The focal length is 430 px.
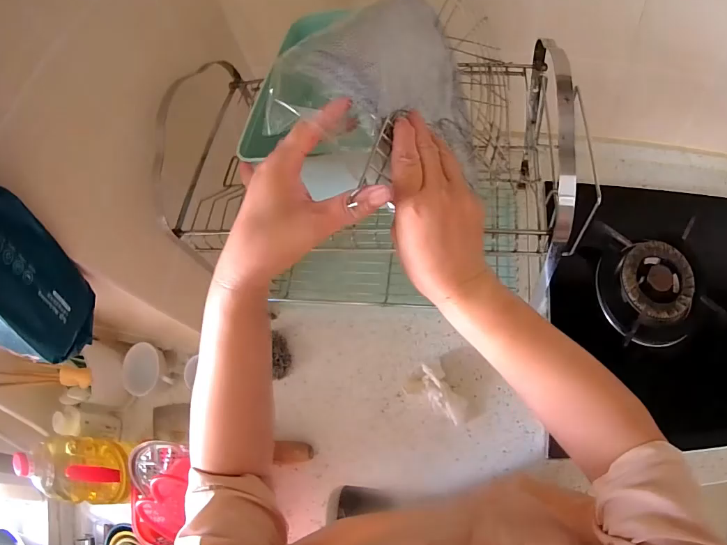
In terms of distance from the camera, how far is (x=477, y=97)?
41.8 cm

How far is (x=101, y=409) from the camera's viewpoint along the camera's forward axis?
70.3 cm

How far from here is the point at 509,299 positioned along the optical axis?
30.0 cm

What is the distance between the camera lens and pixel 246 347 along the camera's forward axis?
28.6 cm

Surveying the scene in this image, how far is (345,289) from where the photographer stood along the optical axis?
677mm

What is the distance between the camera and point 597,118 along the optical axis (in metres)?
0.610

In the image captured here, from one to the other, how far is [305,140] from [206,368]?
17.7 cm

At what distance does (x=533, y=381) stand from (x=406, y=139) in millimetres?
201

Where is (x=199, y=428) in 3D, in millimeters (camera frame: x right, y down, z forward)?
(-136, 123, 311)

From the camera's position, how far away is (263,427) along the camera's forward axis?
1.076 ft

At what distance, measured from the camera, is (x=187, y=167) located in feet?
1.543

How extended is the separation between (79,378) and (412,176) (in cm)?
56.8

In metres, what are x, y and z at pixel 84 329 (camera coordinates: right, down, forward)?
(-0.290, 0.055, 0.368)

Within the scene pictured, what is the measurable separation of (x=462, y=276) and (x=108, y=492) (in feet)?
2.072

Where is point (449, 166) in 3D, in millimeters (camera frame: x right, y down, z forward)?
(61, -77, 297)

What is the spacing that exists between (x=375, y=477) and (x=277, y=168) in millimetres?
474

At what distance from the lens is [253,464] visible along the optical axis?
32.8 centimetres
